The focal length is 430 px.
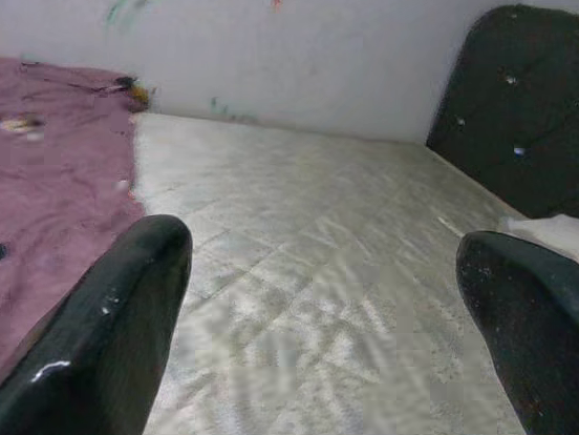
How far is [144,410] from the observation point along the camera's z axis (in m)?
0.079

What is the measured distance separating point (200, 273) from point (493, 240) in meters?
0.638

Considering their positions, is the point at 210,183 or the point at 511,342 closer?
the point at 511,342

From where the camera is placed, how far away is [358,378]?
57.6cm

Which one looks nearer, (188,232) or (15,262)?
(188,232)

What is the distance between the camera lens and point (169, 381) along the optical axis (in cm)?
51.1

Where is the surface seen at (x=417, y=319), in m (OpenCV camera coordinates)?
(0.218, 0.173, 0.716)

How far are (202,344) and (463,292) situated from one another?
0.519 m

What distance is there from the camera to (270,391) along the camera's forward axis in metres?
0.531

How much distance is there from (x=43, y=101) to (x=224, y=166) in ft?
1.520

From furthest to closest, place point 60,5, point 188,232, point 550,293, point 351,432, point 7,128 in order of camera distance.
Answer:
1. point 60,5
2. point 7,128
3. point 351,432
4. point 188,232
5. point 550,293

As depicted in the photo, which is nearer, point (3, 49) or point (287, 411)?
point (287, 411)

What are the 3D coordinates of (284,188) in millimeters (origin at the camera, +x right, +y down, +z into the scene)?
(-11, -70, 1036)

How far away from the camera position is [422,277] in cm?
83.2

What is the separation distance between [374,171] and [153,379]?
1.246 meters

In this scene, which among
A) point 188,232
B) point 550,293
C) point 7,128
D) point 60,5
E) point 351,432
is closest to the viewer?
point 550,293

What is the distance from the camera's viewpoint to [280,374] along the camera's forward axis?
557 mm

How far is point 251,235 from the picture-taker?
821mm

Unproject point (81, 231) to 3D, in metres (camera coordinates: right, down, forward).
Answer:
(-0.329, 0.022, 0.679)

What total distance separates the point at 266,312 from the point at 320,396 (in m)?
0.157

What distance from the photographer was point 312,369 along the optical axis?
0.575 metres

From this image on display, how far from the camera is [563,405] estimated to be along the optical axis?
0.065 metres

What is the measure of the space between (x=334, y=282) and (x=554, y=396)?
0.693 metres
